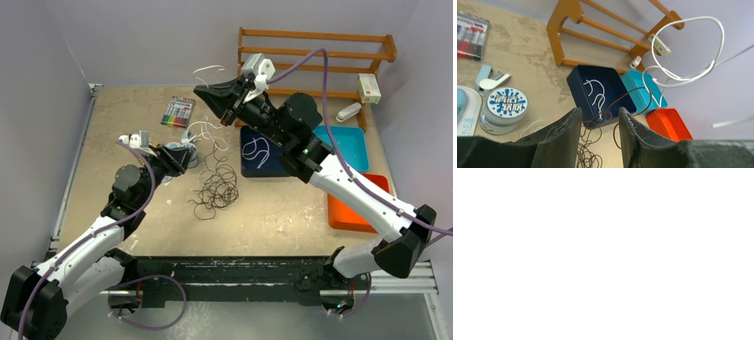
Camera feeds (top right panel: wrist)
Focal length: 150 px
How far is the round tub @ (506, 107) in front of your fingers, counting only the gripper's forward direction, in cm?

5.9 centimetres

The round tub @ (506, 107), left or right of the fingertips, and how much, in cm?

16.1 centimetres left

